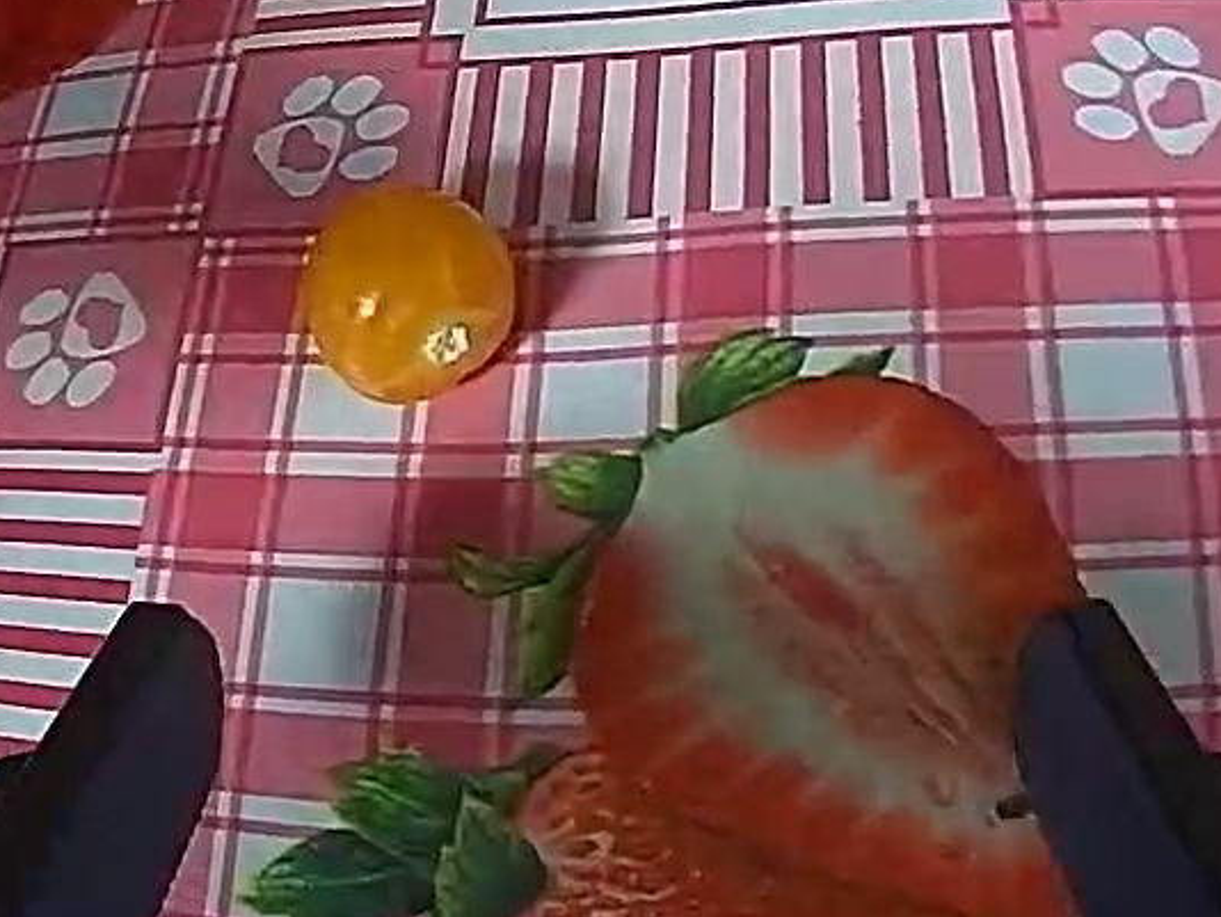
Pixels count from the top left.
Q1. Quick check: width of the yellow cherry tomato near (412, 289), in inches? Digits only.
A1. 0.9

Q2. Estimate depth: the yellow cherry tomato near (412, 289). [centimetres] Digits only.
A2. 13.9

